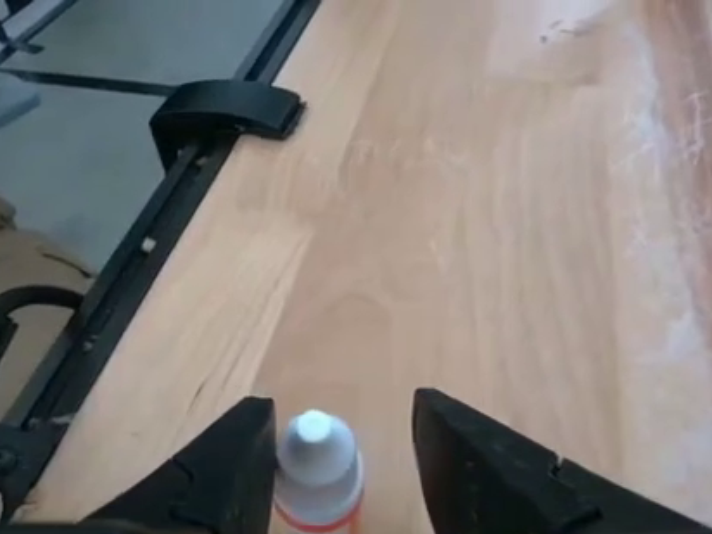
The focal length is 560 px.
Q: How broad is the white cap? In mm, please. Answer in JSON.
A: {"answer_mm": 13}
Q: Camera-to-white cap range? In mm, please. Answer in JSON.
A: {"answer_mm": 94}
